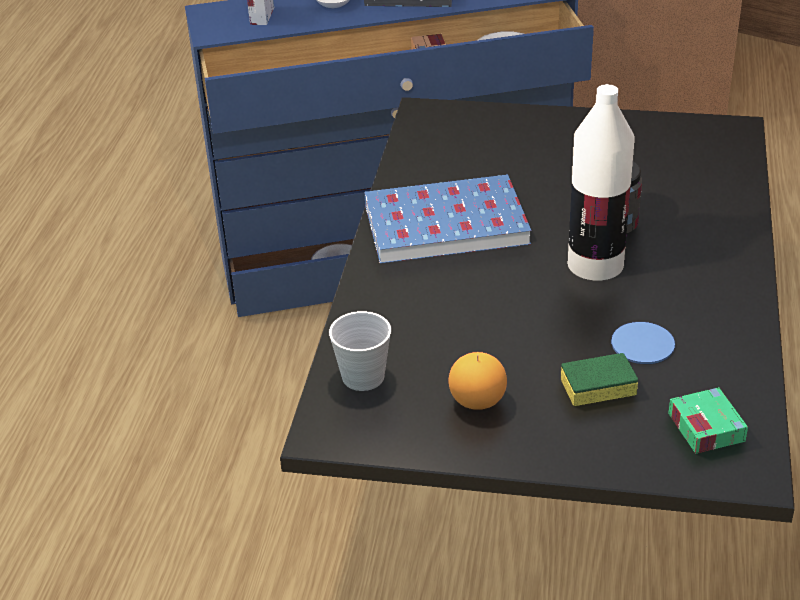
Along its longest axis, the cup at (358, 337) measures 0.1m.
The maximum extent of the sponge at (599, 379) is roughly 0.1m.
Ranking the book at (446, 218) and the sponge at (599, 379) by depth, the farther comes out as the book.
